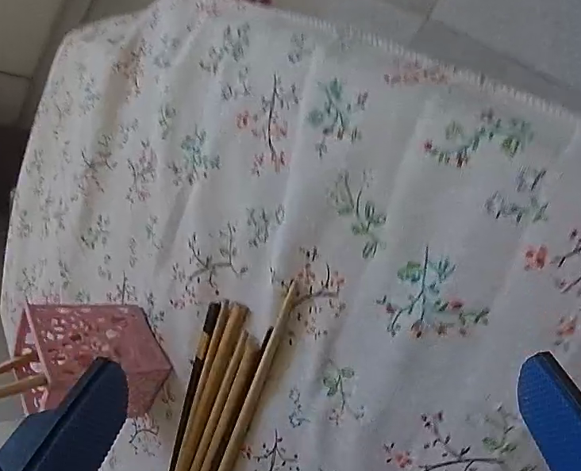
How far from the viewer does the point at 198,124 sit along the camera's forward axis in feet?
1.126

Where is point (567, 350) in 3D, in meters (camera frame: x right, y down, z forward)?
(0.113, 0.048, 0.175)

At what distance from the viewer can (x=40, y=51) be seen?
111.8 centimetres

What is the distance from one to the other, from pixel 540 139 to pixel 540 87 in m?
0.288

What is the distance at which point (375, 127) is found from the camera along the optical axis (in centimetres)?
24.3

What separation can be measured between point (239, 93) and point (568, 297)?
236 mm

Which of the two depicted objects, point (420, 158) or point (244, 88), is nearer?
point (420, 158)

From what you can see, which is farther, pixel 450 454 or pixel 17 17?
pixel 17 17

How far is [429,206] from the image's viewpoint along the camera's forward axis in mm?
222

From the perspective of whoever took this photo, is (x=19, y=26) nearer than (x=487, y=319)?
No

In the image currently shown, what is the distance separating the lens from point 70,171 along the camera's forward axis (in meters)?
0.475

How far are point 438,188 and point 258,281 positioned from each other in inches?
4.93

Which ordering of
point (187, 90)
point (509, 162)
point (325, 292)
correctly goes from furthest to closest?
1. point (187, 90)
2. point (325, 292)
3. point (509, 162)

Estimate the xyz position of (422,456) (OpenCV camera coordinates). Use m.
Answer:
(0.063, 0.109, 0.216)

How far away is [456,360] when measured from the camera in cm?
20.9

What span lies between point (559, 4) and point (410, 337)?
1.326ft

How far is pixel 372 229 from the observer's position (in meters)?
0.244

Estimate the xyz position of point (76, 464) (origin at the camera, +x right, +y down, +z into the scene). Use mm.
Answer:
(-43, 46, 84)

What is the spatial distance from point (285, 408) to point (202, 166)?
169mm

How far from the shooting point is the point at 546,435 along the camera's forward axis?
91 millimetres

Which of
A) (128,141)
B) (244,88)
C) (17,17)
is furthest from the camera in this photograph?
(17,17)

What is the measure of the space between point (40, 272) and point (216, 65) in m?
0.342

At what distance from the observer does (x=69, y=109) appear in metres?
0.496
